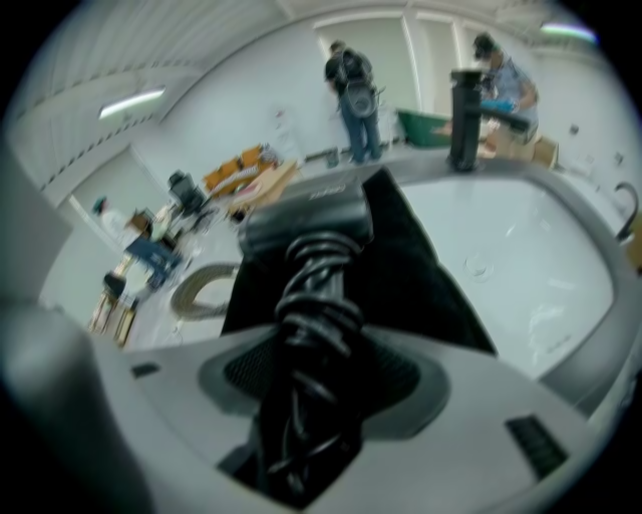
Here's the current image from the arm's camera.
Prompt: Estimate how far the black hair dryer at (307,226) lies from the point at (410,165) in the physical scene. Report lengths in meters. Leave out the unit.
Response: 0.30

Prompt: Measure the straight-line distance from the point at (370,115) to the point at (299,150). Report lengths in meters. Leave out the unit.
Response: 1.66

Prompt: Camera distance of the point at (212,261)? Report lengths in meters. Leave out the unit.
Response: 1.77

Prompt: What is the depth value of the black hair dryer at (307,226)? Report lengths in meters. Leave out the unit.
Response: 0.12

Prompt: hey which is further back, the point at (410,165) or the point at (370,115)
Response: point at (370,115)

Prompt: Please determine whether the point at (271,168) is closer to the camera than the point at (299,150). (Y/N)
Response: Y

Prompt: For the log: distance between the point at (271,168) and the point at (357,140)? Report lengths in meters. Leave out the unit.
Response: 1.30

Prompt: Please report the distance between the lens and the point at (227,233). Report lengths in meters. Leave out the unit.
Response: 2.08

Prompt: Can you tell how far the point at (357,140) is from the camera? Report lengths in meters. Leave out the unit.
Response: 1.87

